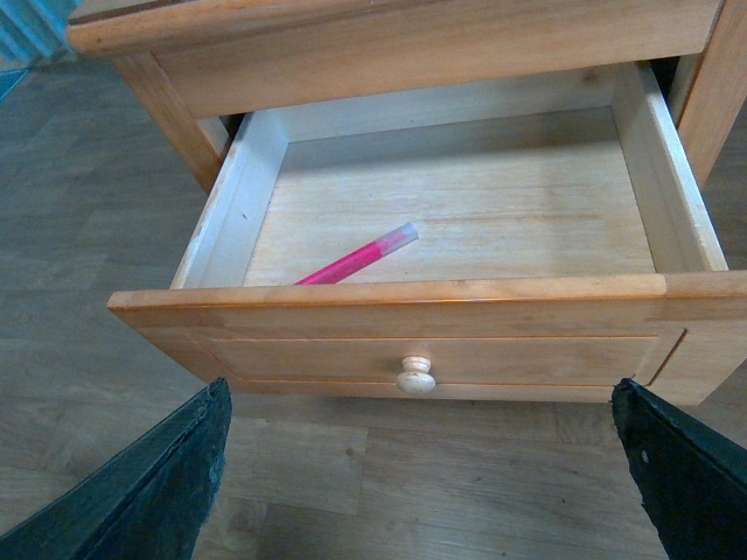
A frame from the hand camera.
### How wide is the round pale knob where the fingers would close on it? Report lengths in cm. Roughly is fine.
I'd put it at 2 cm.

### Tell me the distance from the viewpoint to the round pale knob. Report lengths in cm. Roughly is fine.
Approximately 28 cm.

